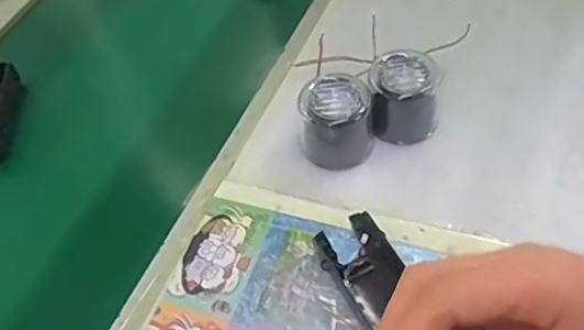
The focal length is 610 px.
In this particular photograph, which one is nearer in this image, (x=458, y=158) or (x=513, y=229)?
(x=513, y=229)

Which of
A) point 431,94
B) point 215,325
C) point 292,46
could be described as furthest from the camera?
point 292,46

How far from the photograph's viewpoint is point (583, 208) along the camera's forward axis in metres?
0.448

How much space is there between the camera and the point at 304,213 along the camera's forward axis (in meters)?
0.468

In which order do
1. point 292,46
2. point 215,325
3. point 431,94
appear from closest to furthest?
point 215,325 < point 431,94 < point 292,46

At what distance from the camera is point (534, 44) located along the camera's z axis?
54.8cm

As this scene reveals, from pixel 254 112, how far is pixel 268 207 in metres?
0.109

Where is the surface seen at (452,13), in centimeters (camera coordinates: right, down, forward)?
(15.6, -14.7, 58.9)

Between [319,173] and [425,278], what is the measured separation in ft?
0.845

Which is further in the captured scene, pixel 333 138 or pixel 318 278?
pixel 333 138

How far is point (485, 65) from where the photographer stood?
1.768 feet

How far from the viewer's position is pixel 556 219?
44.3cm

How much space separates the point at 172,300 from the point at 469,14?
14.74 inches

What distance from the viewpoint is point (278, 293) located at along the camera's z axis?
0.432m

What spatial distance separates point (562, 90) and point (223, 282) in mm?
327

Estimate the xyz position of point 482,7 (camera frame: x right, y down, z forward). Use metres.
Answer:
(0.182, -0.151, 0.577)

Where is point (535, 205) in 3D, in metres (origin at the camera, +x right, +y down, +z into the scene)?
(0.185, 0.030, 0.452)

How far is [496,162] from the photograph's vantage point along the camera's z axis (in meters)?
0.482

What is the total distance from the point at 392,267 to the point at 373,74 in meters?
0.157

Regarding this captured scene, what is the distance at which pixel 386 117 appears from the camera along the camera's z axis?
1.615 ft

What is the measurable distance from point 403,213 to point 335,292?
8.3 centimetres

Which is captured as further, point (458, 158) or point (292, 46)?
point (292, 46)

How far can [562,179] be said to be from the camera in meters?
0.463
